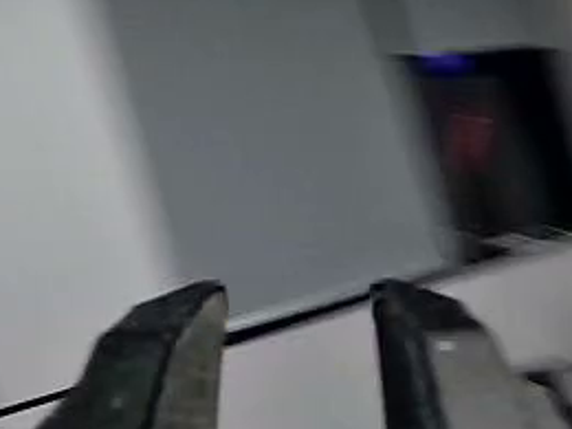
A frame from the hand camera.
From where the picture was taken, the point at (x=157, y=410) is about 0.067 meters away.
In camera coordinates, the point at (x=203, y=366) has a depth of 0.083 meters.
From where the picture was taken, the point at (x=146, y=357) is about 0.074 meters away.
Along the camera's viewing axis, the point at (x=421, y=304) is 0.083 meters out.
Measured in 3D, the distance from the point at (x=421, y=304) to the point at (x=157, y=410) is 0.035 meters.
